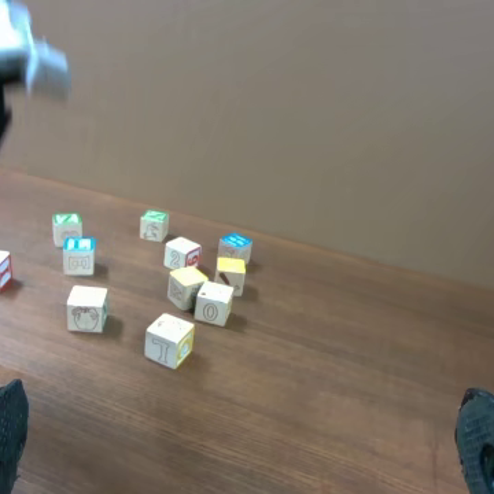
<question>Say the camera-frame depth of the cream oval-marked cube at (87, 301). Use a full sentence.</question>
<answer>The distance between the lens and the cream oval-marked cube at (87, 301) is 385 mm.</answer>
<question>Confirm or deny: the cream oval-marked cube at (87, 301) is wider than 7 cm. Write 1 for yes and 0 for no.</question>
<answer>0</answer>
